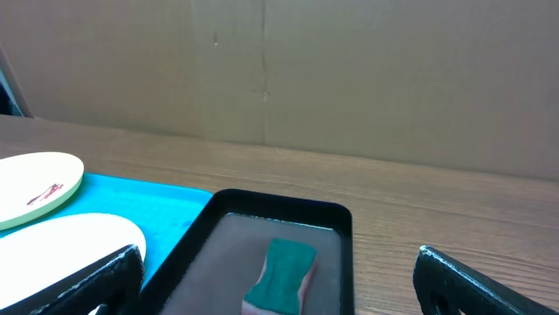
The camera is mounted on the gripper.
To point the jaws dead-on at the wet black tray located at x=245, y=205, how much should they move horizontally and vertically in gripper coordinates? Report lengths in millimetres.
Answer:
46 mm to the left, 161 mm down.
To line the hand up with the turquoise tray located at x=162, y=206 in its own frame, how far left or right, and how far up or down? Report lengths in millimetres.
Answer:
175 mm to the left, 175 mm down.
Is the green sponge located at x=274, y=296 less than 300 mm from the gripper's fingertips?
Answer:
Yes.
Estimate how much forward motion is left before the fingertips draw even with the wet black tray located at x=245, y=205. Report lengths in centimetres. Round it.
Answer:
Approx. 27 cm.
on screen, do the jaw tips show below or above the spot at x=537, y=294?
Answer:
Above.
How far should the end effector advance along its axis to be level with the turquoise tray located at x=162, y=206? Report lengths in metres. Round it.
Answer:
Approx. 0.28 m.
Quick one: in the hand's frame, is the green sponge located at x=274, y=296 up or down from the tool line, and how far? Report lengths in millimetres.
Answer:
153 mm down.
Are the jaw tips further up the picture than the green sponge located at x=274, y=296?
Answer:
Yes.
